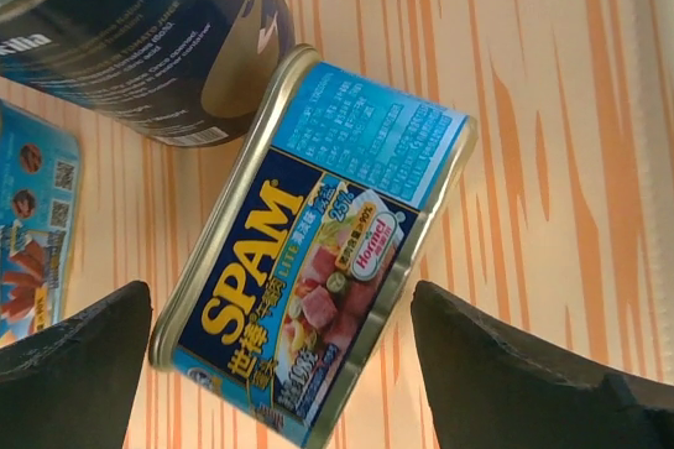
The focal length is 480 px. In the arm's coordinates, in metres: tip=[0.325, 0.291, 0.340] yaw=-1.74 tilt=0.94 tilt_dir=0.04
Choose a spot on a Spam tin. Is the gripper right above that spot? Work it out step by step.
Spam tin: at (286, 295)
Spot straight below the gripper: (279, 290)
Gap right in the picture ~ 0.010 m
Gap up in the picture ~ 0.002 m
Picture right, in the arm's axes = (cos(yaw), sin(yaw)) = (cos(-1.74), sin(-1.74)) = (-0.168, -0.986)
Picture up, in the arm's axes = (-sin(yaw), cos(yaw)) = (0.986, -0.168)
Move = gap right * picture right + gap up * picture up = 0.010 * (-0.168, -0.986) + 0.002 * (0.986, -0.168) = (0.000, -0.010) m
Target = tip + move = (0.325, 0.291) + (0.000, -0.010) = (0.325, 0.281) m
Length of the move = sqrt(0.000**2 + (-0.010)**2) = 0.010 m
Lined up (within 0.02 m)? 0.010 < 0.02, so yes
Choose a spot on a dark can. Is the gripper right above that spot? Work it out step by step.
Dark can: at (165, 35)
Spot straight below the gripper: (279, 290)
Gap right in the picture ~ -0.013 m
Gap up in the picture ~ 0.061 m
Picture right, in the arm's axes = (cos(yaw), sin(yaw)) = (cos(-1.74), sin(-1.74)) = (-0.168, -0.986)
Picture up, in the arm's axes = (-sin(yaw), cos(yaw)) = (0.986, -0.168)
Move = gap right * picture right + gap up * picture up = -0.013 * (-0.168, -0.986) + 0.061 * (0.986, -0.168) = (0.062, 0.003) m
Target = tip + move = (0.325, 0.291) + (0.062, 0.003) = (0.387, 0.294) m
Length of the move = sqrt(0.062**2 + 0.003**2) = 0.062 m
Lined up (within 0.02 m)? 0.062 >= 0.02, so no
